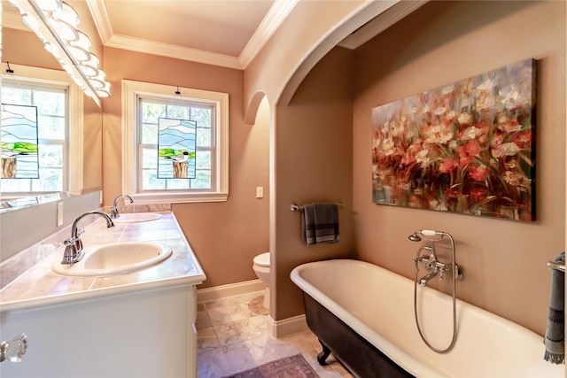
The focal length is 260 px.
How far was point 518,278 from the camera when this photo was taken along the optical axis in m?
1.36

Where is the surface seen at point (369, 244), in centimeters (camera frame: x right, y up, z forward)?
(77, -50, 232)

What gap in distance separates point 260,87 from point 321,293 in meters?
1.83

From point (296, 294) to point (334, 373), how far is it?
2.09 ft

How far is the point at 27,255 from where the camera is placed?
3.32ft

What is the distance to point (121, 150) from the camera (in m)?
2.41

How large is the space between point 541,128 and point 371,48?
4.80 feet

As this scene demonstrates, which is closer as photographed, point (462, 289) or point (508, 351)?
point (508, 351)

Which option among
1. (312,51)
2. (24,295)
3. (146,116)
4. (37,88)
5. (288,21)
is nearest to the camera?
(24,295)

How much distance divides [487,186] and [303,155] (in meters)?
1.28

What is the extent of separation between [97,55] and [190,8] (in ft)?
2.91

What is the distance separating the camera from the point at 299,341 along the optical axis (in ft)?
6.75

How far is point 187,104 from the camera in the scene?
271cm

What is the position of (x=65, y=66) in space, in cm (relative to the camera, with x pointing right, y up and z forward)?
(-120, 67, 142)

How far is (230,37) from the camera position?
238cm

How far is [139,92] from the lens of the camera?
246cm

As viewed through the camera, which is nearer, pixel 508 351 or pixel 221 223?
pixel 508 351

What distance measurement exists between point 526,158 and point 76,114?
97.8 inches

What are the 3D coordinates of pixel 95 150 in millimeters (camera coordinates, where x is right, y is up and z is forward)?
(-1499, 303, 2068)

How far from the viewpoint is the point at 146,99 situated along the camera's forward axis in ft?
8.38

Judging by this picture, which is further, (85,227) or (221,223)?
(221,223)

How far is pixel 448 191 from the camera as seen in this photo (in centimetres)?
166

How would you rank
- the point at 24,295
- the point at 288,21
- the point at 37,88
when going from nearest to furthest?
the point at 24,295 → the point at 37,88 → the point at 288,21
